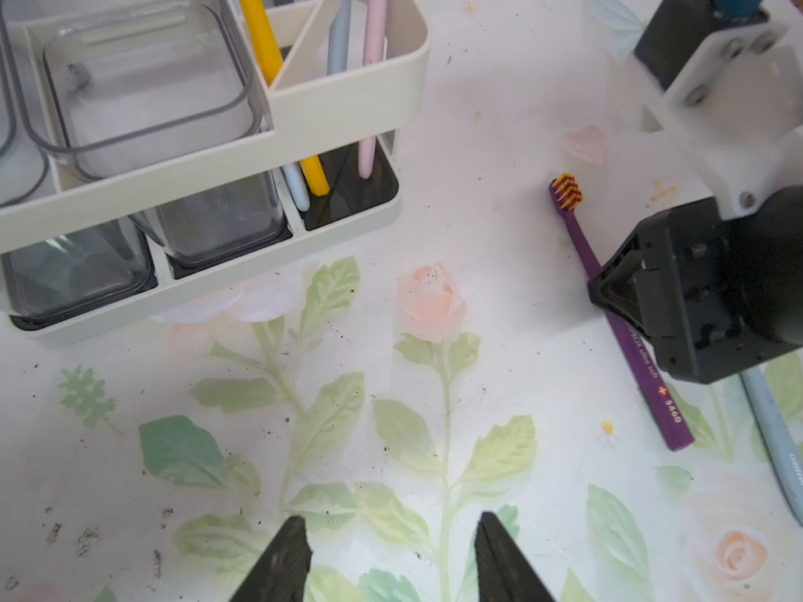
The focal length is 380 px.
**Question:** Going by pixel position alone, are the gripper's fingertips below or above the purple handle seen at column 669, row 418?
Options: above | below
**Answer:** below

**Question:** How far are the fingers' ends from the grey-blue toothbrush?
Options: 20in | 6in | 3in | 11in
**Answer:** 11in

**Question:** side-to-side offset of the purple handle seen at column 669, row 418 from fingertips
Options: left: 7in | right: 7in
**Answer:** right: 7in

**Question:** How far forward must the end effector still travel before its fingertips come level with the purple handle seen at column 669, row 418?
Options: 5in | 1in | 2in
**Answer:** 5in

